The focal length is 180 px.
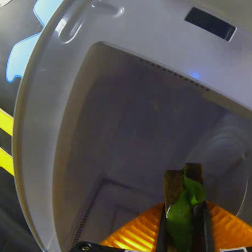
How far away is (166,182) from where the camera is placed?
12.3 cm

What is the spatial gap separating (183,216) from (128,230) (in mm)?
37

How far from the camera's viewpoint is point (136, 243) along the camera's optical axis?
77mm

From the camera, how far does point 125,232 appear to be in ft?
0.289

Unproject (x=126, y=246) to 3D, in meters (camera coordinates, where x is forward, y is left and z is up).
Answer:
(0.075, 0.006, -0.070)

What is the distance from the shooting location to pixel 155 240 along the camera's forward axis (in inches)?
3.09

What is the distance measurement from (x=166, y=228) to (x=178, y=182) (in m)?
0.041

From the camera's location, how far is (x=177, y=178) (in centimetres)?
12.4

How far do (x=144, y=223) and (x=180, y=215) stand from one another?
0.024 meters

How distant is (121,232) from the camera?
8.8 centimetres

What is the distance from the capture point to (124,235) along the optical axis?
0.085m

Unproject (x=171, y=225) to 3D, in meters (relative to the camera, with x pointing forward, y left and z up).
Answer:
(0.097, -0.024, -0.073)

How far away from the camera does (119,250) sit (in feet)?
0.210

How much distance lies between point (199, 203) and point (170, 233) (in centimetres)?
3.3
